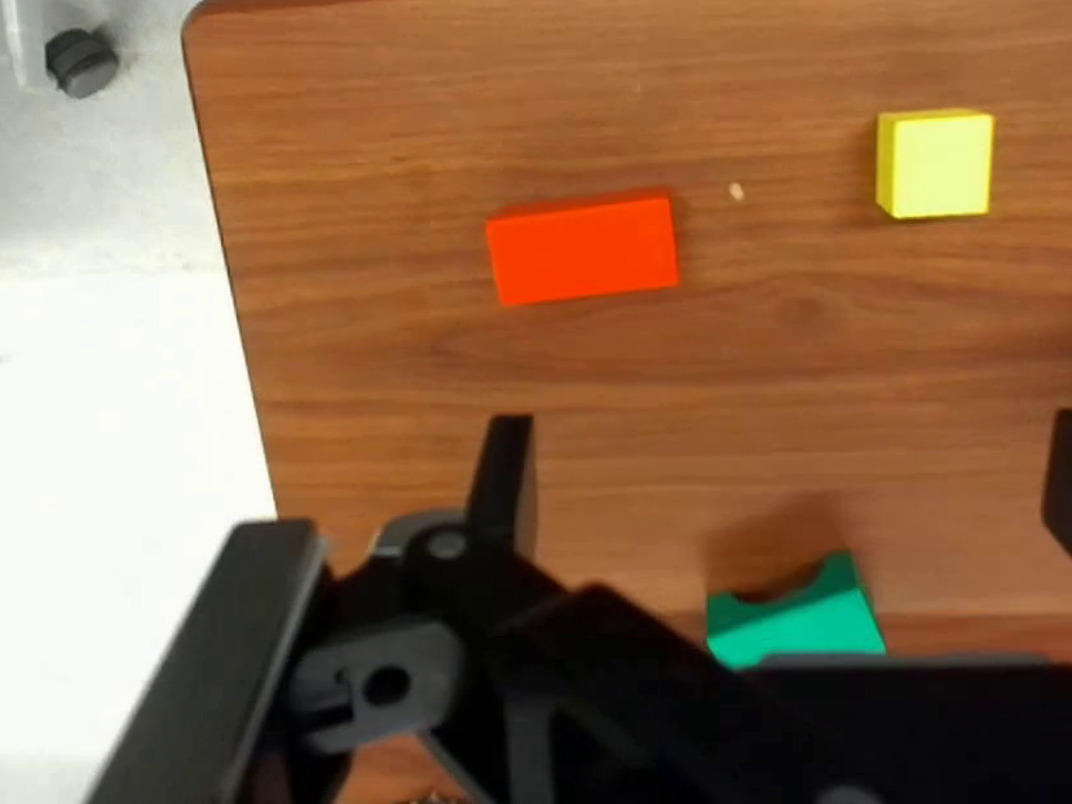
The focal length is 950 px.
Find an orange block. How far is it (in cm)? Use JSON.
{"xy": [586, 250], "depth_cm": 30.1}
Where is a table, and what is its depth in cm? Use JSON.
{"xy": [586, 67], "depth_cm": 32.1}
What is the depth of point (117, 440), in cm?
127.5
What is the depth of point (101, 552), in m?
1.330
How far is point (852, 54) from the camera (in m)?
0.312
